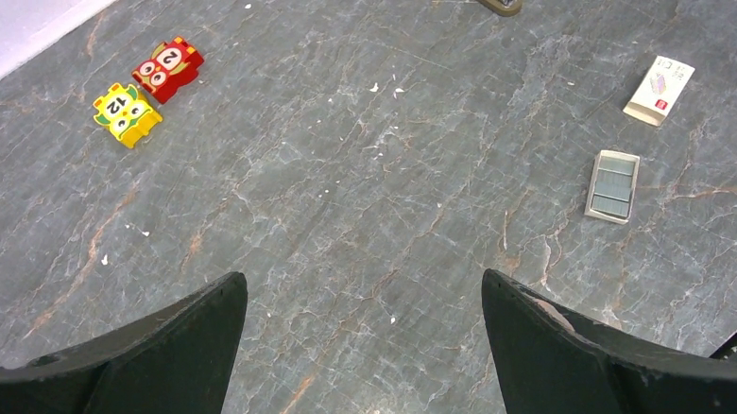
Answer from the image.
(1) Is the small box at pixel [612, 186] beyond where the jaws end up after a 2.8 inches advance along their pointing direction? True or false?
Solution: true
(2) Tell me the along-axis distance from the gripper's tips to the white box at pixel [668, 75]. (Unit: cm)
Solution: approximately 23.4 centimetres
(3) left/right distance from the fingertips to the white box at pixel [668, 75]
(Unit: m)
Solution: right 0.257 metres
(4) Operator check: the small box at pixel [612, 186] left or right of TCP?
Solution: right
